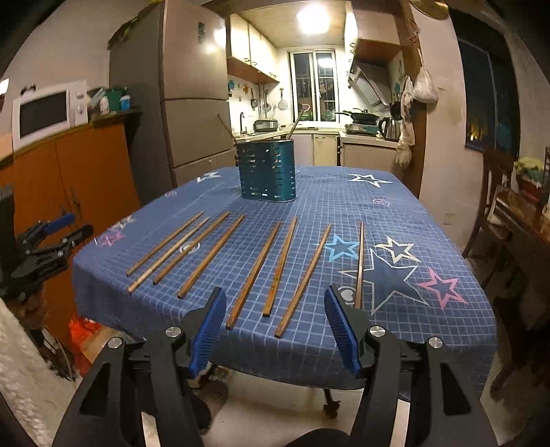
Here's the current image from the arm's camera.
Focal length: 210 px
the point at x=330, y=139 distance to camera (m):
2.74
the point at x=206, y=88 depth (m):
0.96
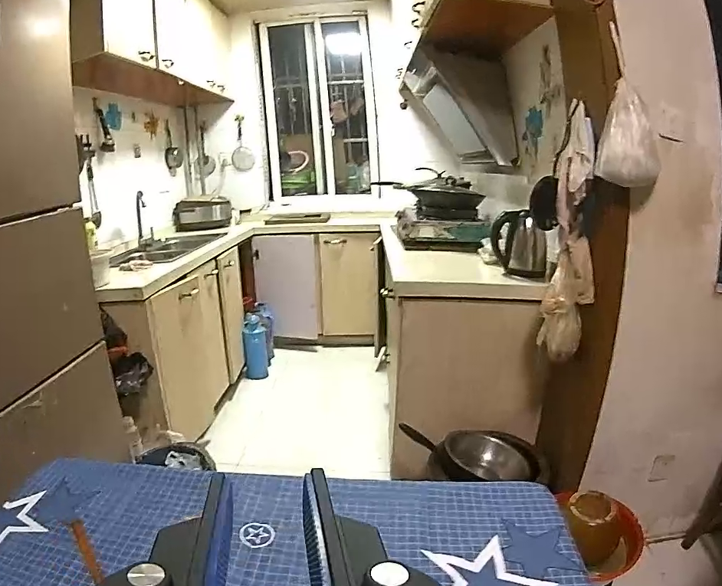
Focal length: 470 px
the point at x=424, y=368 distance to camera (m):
1.46
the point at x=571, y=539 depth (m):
0.48
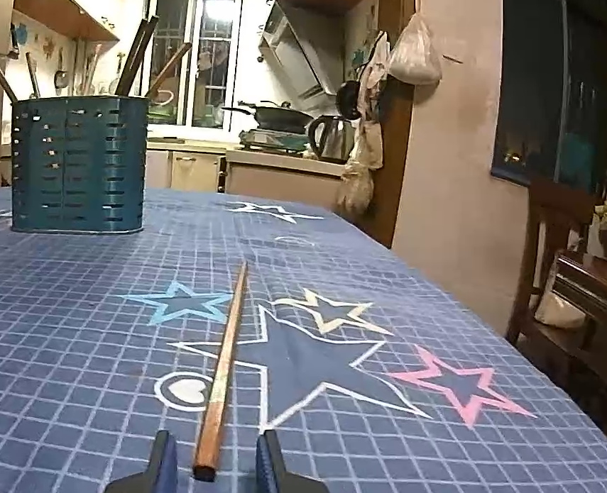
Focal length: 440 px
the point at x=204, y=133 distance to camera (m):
3.47
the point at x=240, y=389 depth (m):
0.17
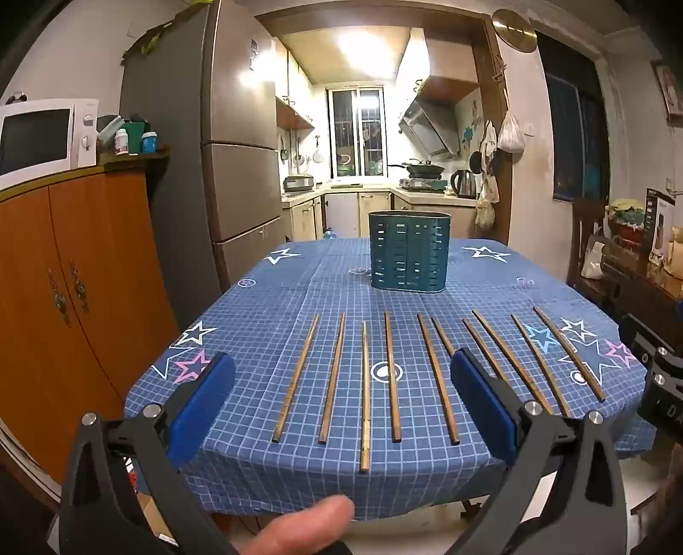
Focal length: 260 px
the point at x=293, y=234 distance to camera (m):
1.80
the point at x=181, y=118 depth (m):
0.67
